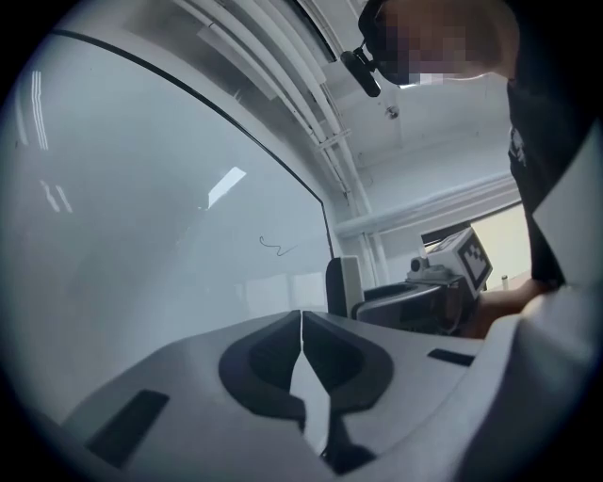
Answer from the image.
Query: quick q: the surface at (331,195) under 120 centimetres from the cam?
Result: no
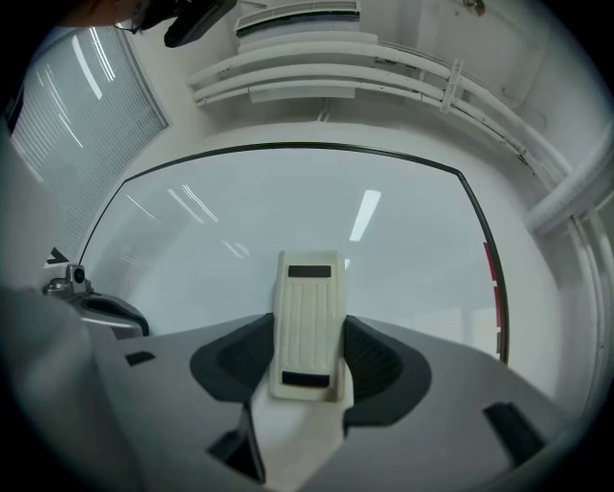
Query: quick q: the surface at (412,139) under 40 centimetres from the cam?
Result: no
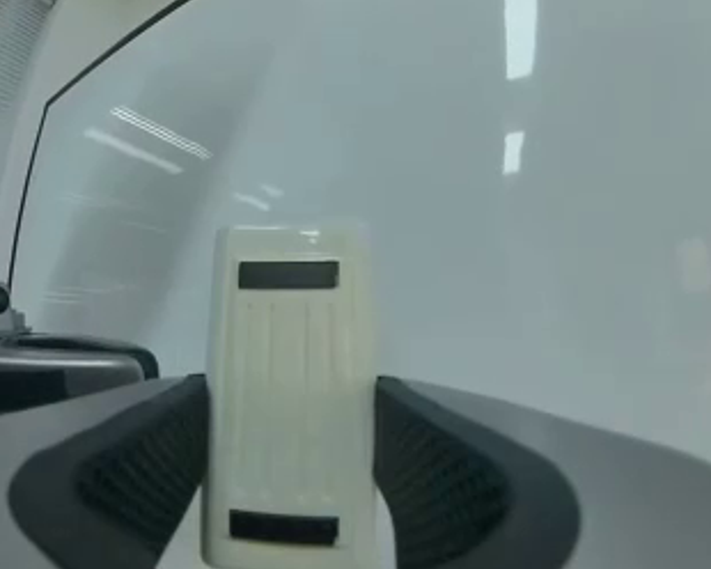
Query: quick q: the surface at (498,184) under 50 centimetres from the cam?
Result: yes
